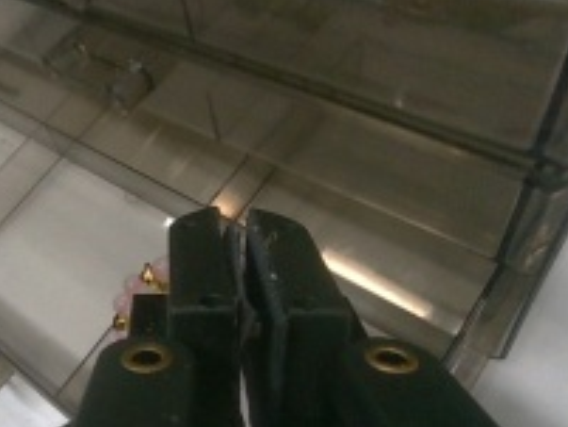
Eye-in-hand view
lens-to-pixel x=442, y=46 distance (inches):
4.0
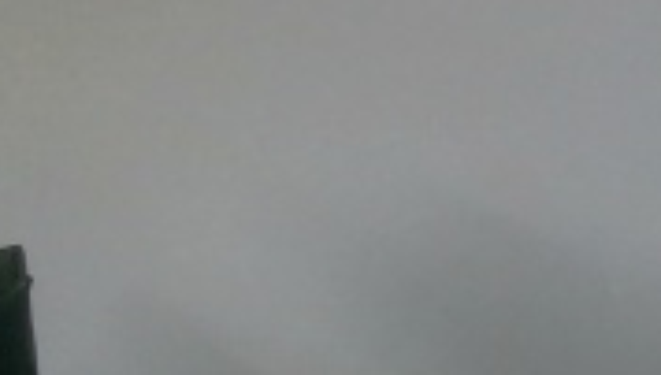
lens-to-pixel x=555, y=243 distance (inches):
5.8
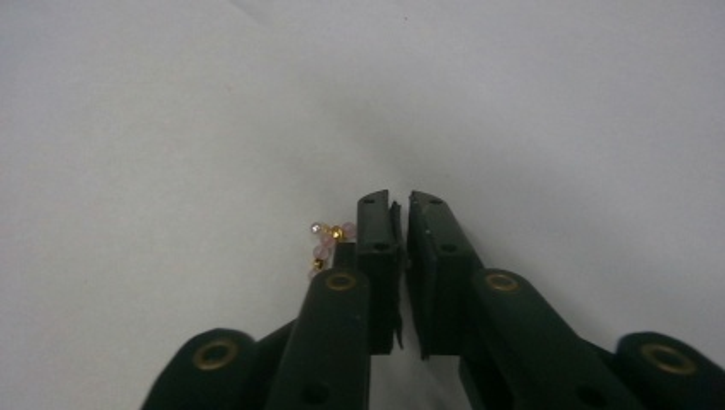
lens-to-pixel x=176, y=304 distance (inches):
4.2
